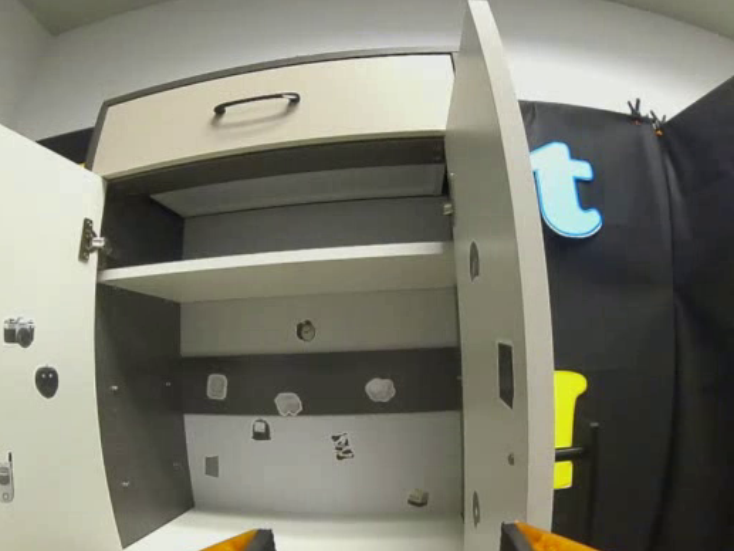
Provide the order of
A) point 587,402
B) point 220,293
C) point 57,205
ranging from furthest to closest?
point 587,402 → point 220,293 → point 57,205

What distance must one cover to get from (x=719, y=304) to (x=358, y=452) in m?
0.748

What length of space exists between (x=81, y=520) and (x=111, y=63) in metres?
1.450

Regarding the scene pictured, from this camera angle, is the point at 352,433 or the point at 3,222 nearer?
the point at 3,222

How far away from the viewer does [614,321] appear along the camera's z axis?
2.682 feet

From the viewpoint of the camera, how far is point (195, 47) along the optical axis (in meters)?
1.162

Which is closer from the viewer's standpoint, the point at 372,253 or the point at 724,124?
the point at 372,253

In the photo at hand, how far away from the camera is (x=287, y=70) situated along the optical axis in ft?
1.684

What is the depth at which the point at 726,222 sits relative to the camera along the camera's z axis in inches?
27.47

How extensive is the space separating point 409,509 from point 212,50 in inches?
55.23

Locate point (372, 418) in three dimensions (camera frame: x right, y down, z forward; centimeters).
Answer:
(0.8, 24.7, 66.6)

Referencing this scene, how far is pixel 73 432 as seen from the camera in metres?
0.405

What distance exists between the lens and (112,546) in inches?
15.90

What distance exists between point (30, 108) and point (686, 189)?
1.934 meters

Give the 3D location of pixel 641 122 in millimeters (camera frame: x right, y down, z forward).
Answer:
(703, -479, 976)

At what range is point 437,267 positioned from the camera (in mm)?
533

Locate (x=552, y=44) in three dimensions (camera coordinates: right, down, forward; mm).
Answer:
(533, -796, 1108)

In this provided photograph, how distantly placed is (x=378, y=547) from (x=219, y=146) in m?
0.594

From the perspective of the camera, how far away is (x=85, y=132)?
0.929 meters

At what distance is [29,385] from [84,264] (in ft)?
0.583

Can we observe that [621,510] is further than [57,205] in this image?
Yes

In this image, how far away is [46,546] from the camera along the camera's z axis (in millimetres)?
302

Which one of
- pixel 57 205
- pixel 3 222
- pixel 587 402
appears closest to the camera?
pixel 3 222
